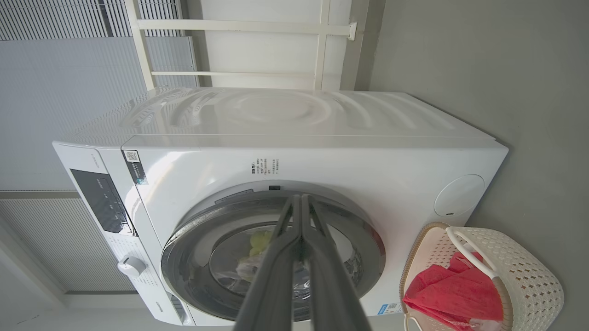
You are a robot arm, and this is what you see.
Operator: the camera and the spot at pixel (528,55) less than 26 centimetres apart?
Robot: No.
Operator: the camera and the basket at (529,271) less than 70 centimetres apart?
Robot: Yes.
Operator: the camera and the door at (233,251) less than 100 centimetres apart?
Robot: Yes.
